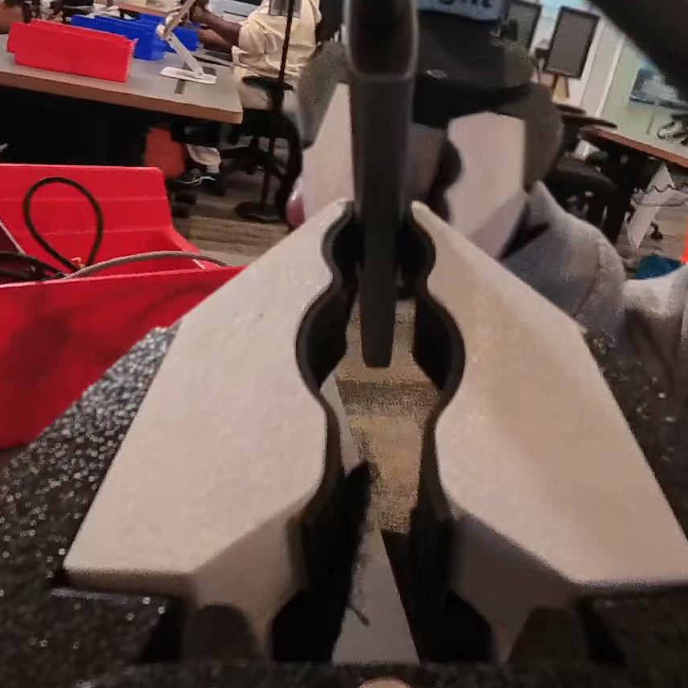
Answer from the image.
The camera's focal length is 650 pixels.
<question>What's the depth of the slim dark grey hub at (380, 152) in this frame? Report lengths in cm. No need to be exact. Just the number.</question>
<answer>10</answer>
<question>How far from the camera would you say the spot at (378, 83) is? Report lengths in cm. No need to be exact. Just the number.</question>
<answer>9</answer>
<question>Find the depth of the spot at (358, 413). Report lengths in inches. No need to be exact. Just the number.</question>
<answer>68</answer>
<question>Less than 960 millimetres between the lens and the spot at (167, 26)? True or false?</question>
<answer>False</answer>
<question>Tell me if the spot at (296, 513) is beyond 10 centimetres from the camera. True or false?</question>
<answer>False</answer>
